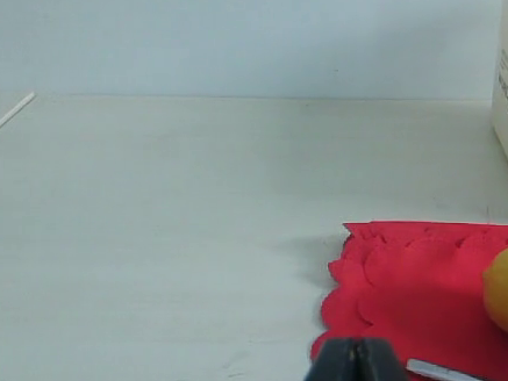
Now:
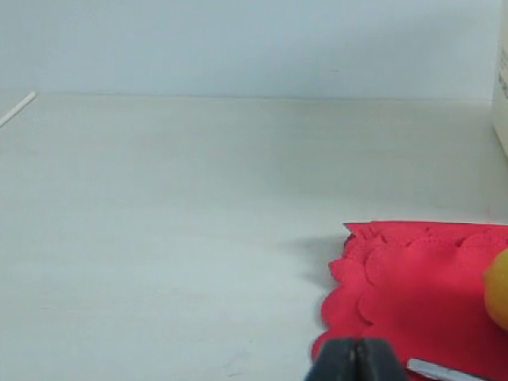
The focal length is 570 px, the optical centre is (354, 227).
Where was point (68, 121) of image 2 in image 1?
[68, 121]
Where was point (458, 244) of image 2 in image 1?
[458, 244]
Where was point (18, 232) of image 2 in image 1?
[17, 233]
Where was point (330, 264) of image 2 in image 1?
[330, 264]
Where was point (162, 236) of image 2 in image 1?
[161, 236]
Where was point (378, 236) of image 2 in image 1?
[377, 236]
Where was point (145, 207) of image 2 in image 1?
[145, 207]
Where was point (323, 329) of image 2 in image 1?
[323, 329]
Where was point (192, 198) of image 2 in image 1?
[192, 198]
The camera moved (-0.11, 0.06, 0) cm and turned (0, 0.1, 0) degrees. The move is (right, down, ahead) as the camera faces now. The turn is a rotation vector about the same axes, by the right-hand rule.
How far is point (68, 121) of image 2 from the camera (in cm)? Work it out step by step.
In image 1: (68, 121)
Lens distortion: small
Corrected for the turn = (68, 121) rotated by (0, -0.1, 0) degrees = (67, 121)
Shift in x = 67 - 68 = -1 px, too small to triangulate
Depth ≈ 63.5 cm
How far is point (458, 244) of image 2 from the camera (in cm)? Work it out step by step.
In image 1: (458, 244)
Lens distortion: small
Corrected for the turn = (458, 244) rotated by (0, -0.1, 0) degrees = (457, 244)
Shift in x = 457 - 458 = -1 px, too small to triangulate
Depth ≈ 44.2 cm
